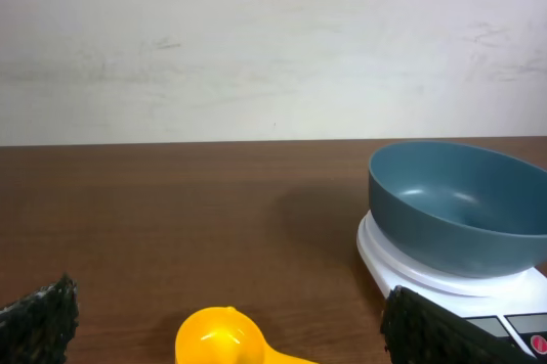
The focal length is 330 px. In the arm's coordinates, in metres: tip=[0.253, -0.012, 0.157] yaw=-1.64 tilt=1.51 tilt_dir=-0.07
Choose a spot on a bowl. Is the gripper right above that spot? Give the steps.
Bowl: pixel (466, 203)
Going straight down, the gripper lands: below the image
Offset right in the image ≈ 0.254 m
Offset up in the image ≈ 0.241 m
Image right, in the arm's axes = (cos(yaw), sin(yaw)) = (cos(-1.64), sin(-1.64)) = (-0.069, -0.998)
Image up, in the arm's axes = (-sin(yaw), cos(yaw)) = (0.998, -0.069)
Move = offset right × image right + offset up × image up = 0.254 × (-0.069, -0.998) + 0.241 × (0.998, -0.069) = (0.223, -0.270) m
Goal = tip + move = (0.253, -0.012) + (0.223, -0.270) = (0.476, -0.282) m
Distance to move = √(0.223² + (-0.270)²) = 0.350 m
Lined up (within 0.02 m)? 0.350 ≥ 0.02, so no
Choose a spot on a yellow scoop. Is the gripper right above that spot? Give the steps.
Yellow scoop: pixel (220, 340)
Going straight down, the gripper lands: below the image
Offset right in the image ≈ -0.011 m
Offset up in the image ≈ 0.091 m
Image right, in the arm's axes = (cos(yaw), sin(yaw)) = (cos(-1.64), sin(-1.64)) = (-0.069, -0.998)
Image up, in the arm's axes = (-sin(yaw), cos(yaw)) = (0.998, -0.069)
Move = offset right × image right + offset up × image up = -0.011 × (-0.069, -0.998) + 0.091 × (0.998, -0.069) = (0.092, 0.005) m
Goal = tip + move = (0.253, -0.012) + (0.092, 0.005) = (0.345, -0.007) m
Distance to move = √(0.092² + 0.005²) = 0.092 m
Lined up (within 0.02 m)? 0.092 ≥ 0.02, so no
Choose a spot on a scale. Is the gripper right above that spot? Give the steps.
Scale: pixel (512, 305)
Going straight down, the gripper lands: below the image
Offset right in the image ≈ 0.235 m
Offset up in the image ≈ 0.127 m
Image right, in the arm's axes = (cos(yaw), sin(yaw)) = (cos(-1.64), sin(-1.64)) = (-0.069, -0.998)
Image up, in the arm's axes = (-sin(yaw), cos(yaw)) = (0.998, -0.069)
Move = offset right × image right + offset up × image up = 0.235 × (-0.069, -0.998) + 0.127 × (0.998, -0.069) = (0.111, -0.243) m
Goal = tip + move = (0.253, -0.012) + (0.111, -0.243) = (0.364, -0.255) m
Distance to move = √(0.111² + (-0.243)²) = 0.267 m
Lined up (within 0.02 m)? 0.267 ≥ 0.02, so no
